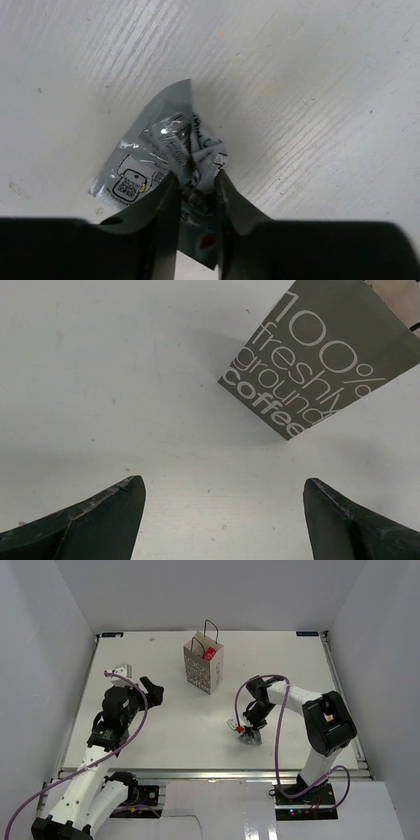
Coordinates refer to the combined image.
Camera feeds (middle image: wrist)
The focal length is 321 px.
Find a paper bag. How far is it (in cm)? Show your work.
Position in the image: (329, 356)
Endpoints: (271, 310), (357, 399)
Apparent size = sqrt((357 - 271)^2 + (399 - 310)^2) = 124 px
Real size: about 12.4 cm
Depth = focal length * real size / apparent size = 321 * 12.4 / 124 = 32.1 cm
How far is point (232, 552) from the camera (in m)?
0.362
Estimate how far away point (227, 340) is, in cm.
45.6
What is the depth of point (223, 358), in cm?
44.3
